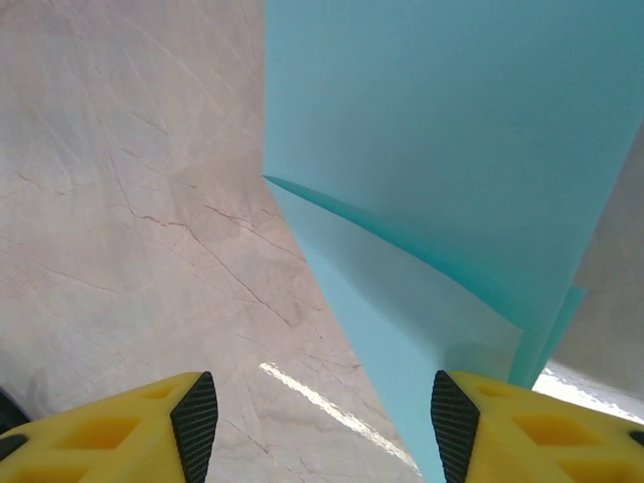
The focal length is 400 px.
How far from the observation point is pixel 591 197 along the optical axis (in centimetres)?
8.6

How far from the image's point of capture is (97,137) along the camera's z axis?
0.178 meters

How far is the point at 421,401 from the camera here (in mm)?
123

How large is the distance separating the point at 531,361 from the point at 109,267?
0.190m

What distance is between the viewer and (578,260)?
0.091m

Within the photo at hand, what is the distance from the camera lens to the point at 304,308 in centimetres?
13.9

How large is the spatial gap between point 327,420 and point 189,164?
0.361ft

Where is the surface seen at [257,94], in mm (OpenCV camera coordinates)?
(-19, -48, 127)

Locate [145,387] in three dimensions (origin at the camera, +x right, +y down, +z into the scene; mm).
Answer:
(-35, 30, 81)

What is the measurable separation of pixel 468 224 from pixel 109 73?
0.505 feet

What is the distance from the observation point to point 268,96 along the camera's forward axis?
12.5 cm

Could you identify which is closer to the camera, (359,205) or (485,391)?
(485,391)

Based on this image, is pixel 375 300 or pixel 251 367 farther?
pixel 251 367

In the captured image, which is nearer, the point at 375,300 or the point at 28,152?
the point at 375,300

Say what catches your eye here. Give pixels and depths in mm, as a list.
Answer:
- turquoise paper sheet [443,151]: 100 mm

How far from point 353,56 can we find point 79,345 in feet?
0.774

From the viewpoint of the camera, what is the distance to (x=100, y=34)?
159 mm

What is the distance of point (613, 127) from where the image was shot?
0.082 meters
